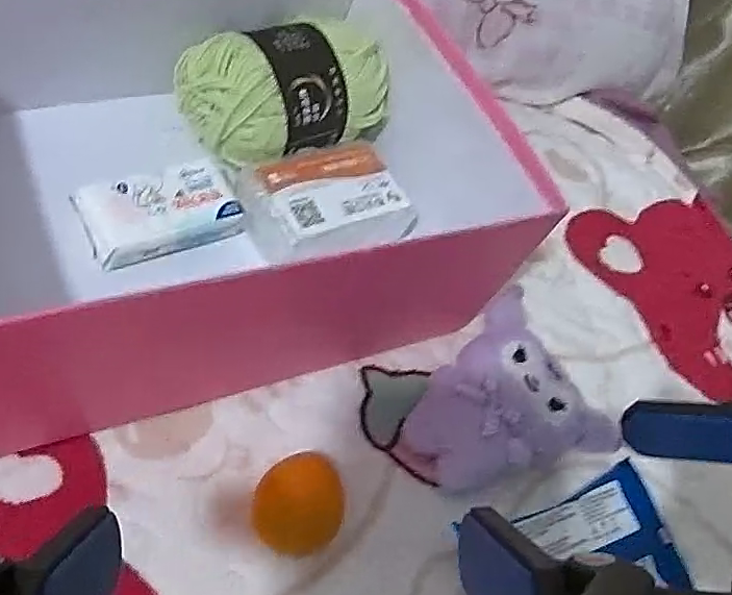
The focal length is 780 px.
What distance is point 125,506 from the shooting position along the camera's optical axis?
0.308 metres

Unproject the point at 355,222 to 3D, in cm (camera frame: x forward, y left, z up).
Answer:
(40.4, 0.5, 3.9)

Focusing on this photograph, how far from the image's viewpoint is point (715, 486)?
1.415 feet

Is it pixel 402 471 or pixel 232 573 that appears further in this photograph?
pixel 402 471

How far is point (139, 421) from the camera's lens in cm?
33.3

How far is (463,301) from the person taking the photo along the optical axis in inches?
15.52

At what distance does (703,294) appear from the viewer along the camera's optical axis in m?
0.528

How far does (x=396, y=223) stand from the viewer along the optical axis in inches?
16.86

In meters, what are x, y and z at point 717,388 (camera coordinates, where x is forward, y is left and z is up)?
(0.480, -0.236, -0.057)

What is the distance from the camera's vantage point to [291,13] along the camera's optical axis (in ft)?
1.425

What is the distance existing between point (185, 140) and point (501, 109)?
178 millimetres

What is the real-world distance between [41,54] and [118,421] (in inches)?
7.91

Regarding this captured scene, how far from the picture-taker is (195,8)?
0.400m

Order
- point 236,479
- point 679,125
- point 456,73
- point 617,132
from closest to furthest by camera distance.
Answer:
point 236,479, point 456,73, point 617,132, point 679,125

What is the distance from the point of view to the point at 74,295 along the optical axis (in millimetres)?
350

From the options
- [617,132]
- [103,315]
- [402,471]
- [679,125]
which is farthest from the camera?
[679,125]

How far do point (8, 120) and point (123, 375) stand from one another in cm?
19.9

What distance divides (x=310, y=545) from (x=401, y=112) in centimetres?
25.3

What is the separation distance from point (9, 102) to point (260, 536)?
0.886 feet

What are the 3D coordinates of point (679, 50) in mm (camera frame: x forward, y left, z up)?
(641, -287, 224)

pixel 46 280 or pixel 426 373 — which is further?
pixel 426 373

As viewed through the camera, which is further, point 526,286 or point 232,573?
point 526,286

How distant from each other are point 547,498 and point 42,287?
0.273 meters
